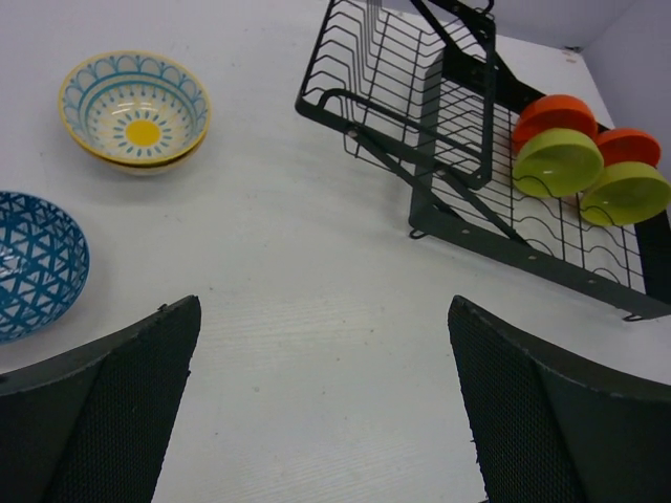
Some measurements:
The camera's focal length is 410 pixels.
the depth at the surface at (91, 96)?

37.0 cm

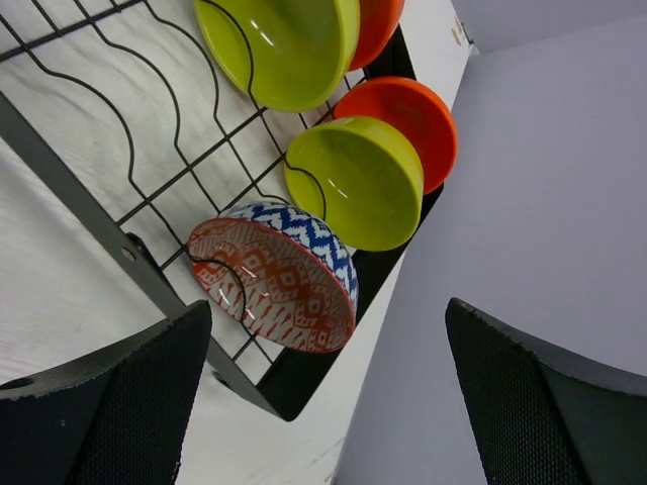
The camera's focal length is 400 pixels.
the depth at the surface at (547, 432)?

7.8 cm

